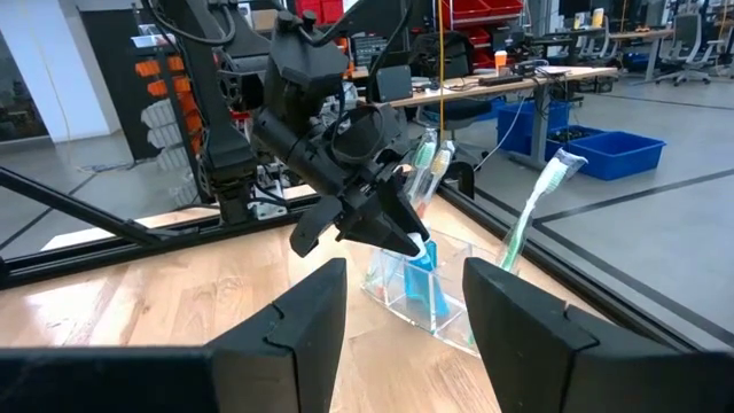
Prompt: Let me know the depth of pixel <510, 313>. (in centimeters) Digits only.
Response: 7.7

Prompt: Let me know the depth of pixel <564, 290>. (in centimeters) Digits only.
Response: 41.8

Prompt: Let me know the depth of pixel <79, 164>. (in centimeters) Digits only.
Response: 395.5

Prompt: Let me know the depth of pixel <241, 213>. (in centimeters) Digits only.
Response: 62.7

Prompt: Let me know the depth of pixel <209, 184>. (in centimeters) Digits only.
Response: 59.8

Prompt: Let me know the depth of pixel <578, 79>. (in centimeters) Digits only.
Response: 249.1

